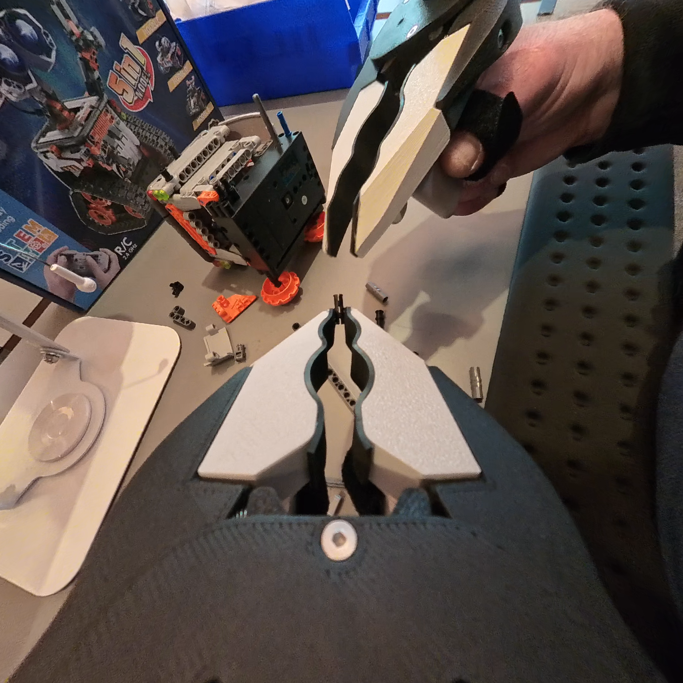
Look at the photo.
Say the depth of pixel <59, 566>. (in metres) 0.221
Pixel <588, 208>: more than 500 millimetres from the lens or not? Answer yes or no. No
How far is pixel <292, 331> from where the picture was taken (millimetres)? 270
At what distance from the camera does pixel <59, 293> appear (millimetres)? 308
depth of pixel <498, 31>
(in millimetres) 113
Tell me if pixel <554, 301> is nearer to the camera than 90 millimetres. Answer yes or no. No
